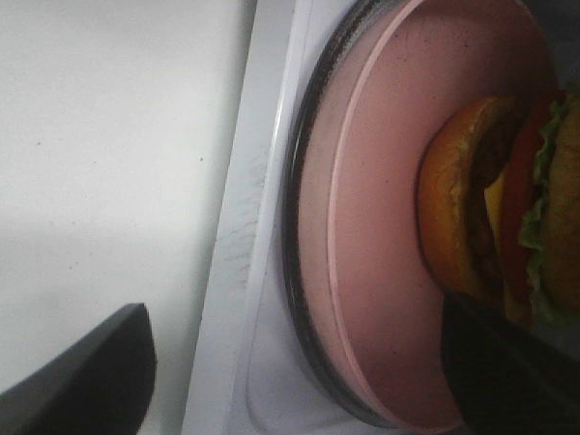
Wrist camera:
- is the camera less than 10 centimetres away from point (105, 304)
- No.
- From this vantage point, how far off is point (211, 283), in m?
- 0.205 metres.
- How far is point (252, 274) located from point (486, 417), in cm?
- 10.7 centimetres.
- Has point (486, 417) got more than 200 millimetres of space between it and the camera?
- No.
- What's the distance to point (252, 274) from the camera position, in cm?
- 18.7 centimetres.
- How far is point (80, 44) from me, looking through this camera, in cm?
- 17.6 centimetres.
